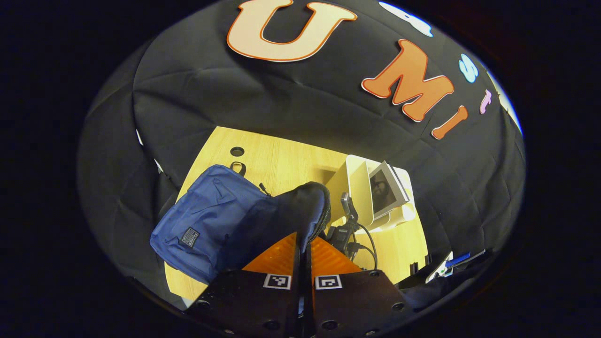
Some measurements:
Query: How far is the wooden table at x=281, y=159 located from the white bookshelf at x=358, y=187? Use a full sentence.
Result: In the real scene, the wooden table at x=281, y=159 and the white bookshelf at x=358, y=187 are separated by 32.4 cm, point to point.
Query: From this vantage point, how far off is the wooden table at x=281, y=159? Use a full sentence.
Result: Along the camera's viewing axis, the wooden table at x=281, y=159 is 60.7 cm out.
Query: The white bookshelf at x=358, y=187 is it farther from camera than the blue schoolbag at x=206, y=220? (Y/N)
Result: Y.
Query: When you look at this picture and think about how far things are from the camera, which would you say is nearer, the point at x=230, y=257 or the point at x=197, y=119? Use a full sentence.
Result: Between the point at x=230, y=257 and the point at x=197, y=119, the one closer to the camera is the point at x=230, y=257.
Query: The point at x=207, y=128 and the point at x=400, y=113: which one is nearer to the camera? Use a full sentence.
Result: Between the point at x=400, y=113 and the point at x=207, y=128, the nearer to the camera turns out to be the point at x=400, y=113.
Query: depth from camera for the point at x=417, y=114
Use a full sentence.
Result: By my estimate, the point at x=417, y=114 is 44.8 cm from the camera.
